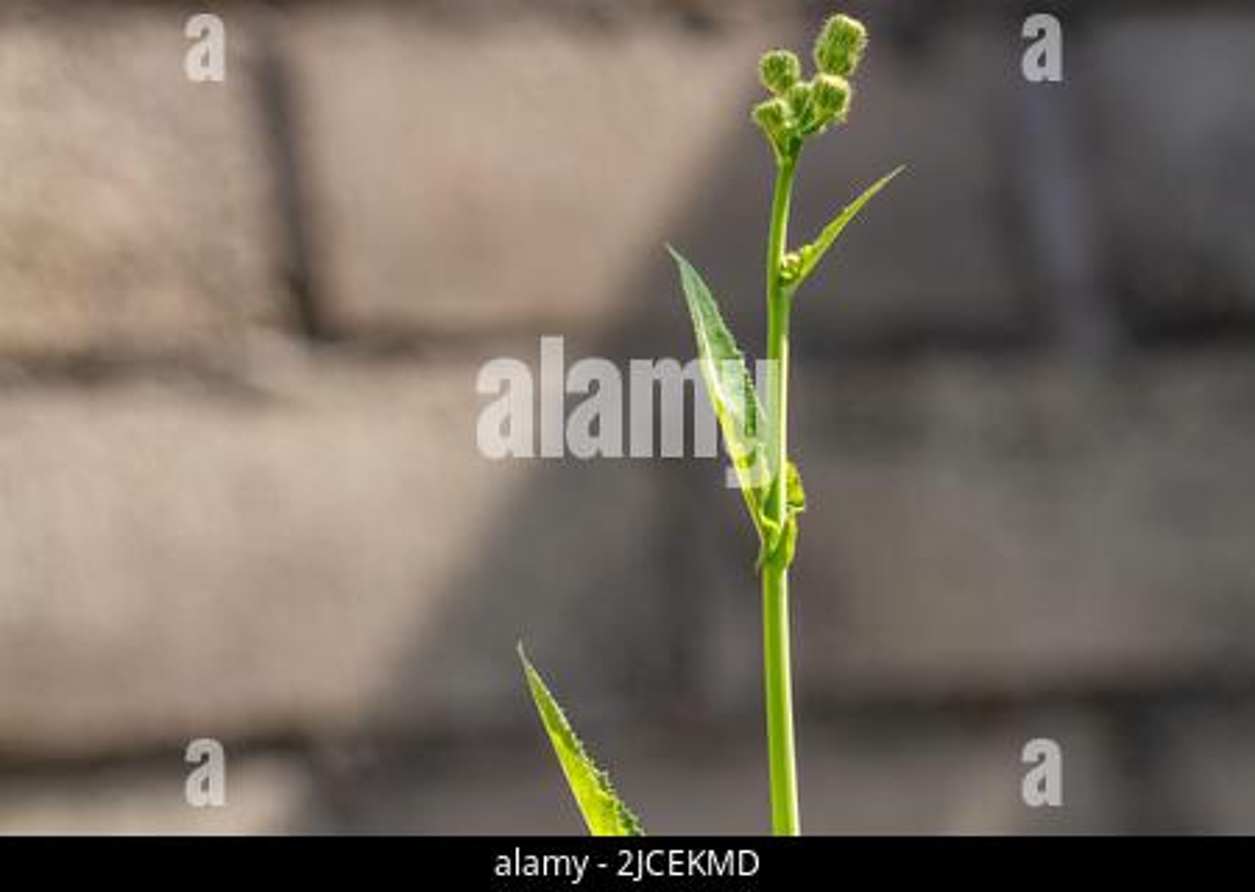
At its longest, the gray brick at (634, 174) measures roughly 17.7 inches.
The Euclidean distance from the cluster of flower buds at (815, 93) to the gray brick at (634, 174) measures 48.1 inches.
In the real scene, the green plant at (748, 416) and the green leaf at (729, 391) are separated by 0.3 inches, point to point.
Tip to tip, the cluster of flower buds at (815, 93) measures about 1.5 inches.
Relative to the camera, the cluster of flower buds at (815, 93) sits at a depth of 31.4 inches.
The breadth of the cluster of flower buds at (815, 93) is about 1.0 inches.
